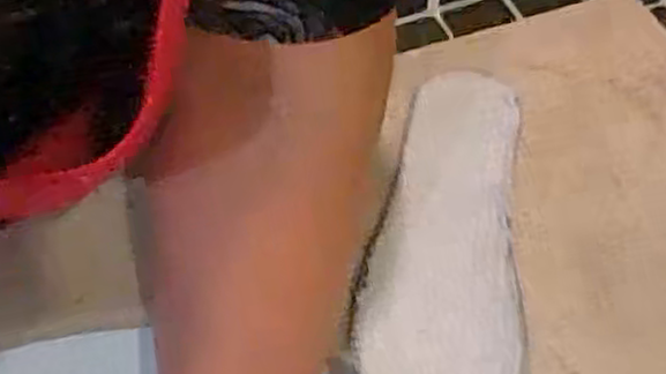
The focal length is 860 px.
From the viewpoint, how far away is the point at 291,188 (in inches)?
12.95

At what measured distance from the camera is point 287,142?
32.3 centimetres

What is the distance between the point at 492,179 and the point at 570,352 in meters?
0.10

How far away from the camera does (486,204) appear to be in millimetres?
440

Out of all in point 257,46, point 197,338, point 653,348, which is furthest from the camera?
point 653,348

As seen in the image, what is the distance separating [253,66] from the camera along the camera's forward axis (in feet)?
1.02

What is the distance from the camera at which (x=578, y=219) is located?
17.42 inches

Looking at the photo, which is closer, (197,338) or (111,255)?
(197,338)

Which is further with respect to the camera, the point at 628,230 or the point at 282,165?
the point at 628,230

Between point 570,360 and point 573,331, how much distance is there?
1.5 centimetres

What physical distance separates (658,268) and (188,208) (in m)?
0.24

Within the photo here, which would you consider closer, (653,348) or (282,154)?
(282,154)

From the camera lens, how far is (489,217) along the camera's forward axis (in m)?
0.43

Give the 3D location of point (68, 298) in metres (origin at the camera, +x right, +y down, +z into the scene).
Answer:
(-0.130, 0.055, 0.420)

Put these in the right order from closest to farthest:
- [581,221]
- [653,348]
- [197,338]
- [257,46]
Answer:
[257,46]
[197,338]
[653,348]
[581,221]

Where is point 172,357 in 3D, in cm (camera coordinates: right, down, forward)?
(-7.0, 7.4, 37.3)

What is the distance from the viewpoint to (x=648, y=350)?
0.40 m

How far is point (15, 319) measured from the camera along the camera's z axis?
1.364 ft

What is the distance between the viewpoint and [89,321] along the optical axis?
41.8 centimetres

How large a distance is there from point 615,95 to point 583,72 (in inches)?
0.98

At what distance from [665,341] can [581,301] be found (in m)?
0.04

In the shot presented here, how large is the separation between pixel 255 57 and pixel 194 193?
0.06 m

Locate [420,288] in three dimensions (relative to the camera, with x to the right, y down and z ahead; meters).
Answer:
(0.043, 0.049, 0.416)
